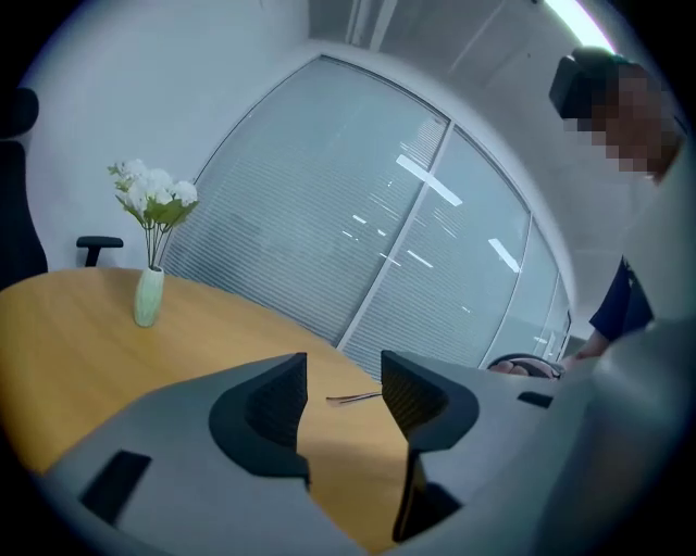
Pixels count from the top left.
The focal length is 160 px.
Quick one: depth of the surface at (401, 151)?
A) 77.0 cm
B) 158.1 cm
A
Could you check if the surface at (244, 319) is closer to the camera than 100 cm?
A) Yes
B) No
A
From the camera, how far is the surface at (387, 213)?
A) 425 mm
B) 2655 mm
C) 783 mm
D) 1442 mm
C
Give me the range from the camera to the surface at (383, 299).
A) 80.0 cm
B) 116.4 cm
A
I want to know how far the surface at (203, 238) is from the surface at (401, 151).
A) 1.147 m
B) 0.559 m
A
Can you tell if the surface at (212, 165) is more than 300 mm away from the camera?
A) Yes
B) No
A
